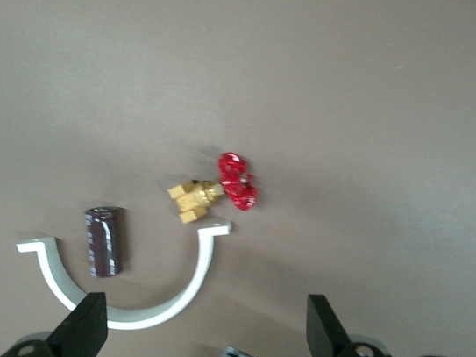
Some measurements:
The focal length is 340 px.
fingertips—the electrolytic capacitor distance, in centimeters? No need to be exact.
about 17 cm
